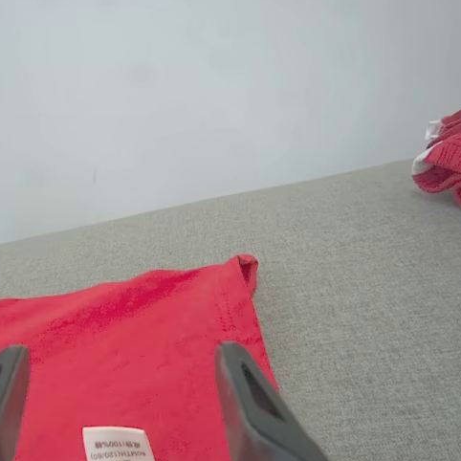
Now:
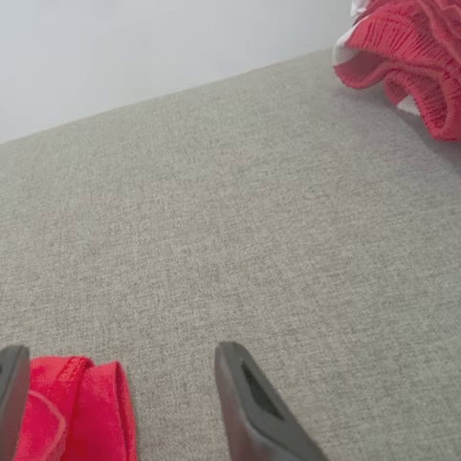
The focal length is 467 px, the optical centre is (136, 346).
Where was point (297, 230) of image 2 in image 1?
[392, 286]
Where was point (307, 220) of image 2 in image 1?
[399, 280]
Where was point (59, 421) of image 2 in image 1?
hidden
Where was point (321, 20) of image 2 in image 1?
[390, 138]
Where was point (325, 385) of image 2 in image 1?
[422, 384]
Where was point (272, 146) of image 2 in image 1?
[365, 229]
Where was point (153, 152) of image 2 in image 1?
[267, 228]
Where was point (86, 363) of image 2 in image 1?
hidden
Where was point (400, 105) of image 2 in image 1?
out of view
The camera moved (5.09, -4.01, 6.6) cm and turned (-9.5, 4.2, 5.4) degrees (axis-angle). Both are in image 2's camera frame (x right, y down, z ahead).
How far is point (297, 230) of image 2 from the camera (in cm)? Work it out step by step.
In image 1: (392, 286)
Lens distortion: small
With the camera's turn undone = (392, 286) rotated by (9.5, -4.2, -5.4) degrees = (348, 186)
Parallax in x = 348 − 297 = 51 px
Pixels from centre = 348 − 136 = 212 px
Depth = (focal length × move right − pixels from centre × move ahead) ÷ parallax = (467 × 5.09 − 212 × 6.6) ÷ 51 = (2377.03 − 1399.2) ÷ 51 = 977.83 ÷ 51 = 19.2 cm
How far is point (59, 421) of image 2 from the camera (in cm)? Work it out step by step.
In image 1: hidden, so can't triangulate
Estimated depth ≈ 14.8 cm
